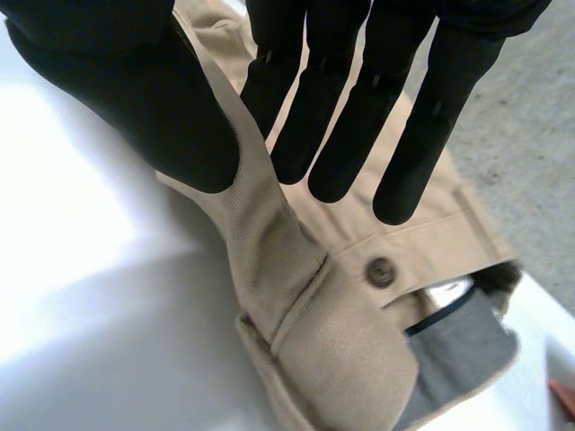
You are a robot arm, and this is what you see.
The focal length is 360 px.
Q1. In this picture, how far from the camera is the point at (x=529, y=177) in mm?
A1. Roughly 575 mm

Q2. I want to know how far the point at (x=536, y=47) is from the point at (x=571, y=193). Use mm.
A2. Roughly 232 mm

Q3. Report the depth value at the point at (x=536, y=47). Use mm.
A3. Roughly 536 mm

Q4. Report the depth value at the point at (x=482, y=145). Use mm.
A4. Roughly 606 mm

Q5. How far does the camera sit from the point at (x=461, y=129) in mm?
A5. Roughly 620 mm

Q6. Distance of the point at (x=571, y=193) from the lens in mm?
A6. Roughly 546 mm

